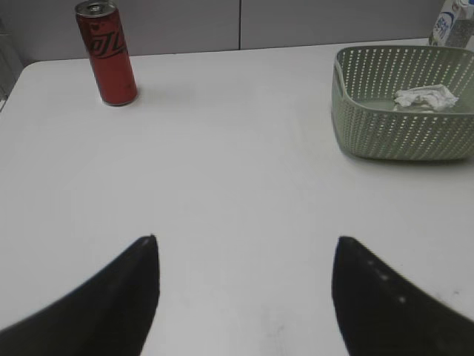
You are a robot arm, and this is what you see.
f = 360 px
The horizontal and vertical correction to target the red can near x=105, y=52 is 178 mm to the left and 39 mm up.
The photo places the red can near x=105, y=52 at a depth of 483 mm.
